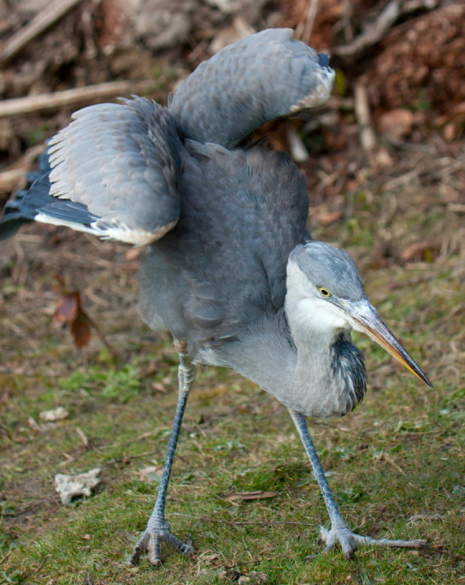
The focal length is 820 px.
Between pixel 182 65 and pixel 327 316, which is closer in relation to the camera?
pixel 327 316

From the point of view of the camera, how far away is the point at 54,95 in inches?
347

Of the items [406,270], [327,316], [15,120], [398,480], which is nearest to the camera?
[327,316]

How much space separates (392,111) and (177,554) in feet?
20.0

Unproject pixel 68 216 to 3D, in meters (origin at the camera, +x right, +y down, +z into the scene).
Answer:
(-0.82, -0.38, 4.10)

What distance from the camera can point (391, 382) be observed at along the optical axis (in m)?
5.78

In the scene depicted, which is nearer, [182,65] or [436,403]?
[436,403]

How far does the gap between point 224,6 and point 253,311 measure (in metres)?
5.47

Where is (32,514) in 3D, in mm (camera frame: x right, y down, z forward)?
(-1178, 1307, 4800)

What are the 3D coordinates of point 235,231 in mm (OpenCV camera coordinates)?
(18, -322, 4345)

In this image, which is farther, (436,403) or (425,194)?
(425,194)

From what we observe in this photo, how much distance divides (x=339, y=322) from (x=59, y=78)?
6352mm

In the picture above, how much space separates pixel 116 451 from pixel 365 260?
10.5 feet

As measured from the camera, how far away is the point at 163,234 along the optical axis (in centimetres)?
395

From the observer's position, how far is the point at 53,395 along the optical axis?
6176 millimetres

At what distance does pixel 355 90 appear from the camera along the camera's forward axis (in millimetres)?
8949

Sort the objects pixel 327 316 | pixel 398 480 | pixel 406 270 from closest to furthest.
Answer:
1. pixel 327 316
2. pixel 398 480
3. pixel 406 270

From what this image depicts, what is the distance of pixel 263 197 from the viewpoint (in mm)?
4548

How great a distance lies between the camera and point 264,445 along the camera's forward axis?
5.22 m

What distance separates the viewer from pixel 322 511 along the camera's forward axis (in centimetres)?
446

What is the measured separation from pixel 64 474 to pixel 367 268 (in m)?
3.49

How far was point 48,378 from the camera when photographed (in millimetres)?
6462

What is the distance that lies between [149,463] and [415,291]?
2.80m
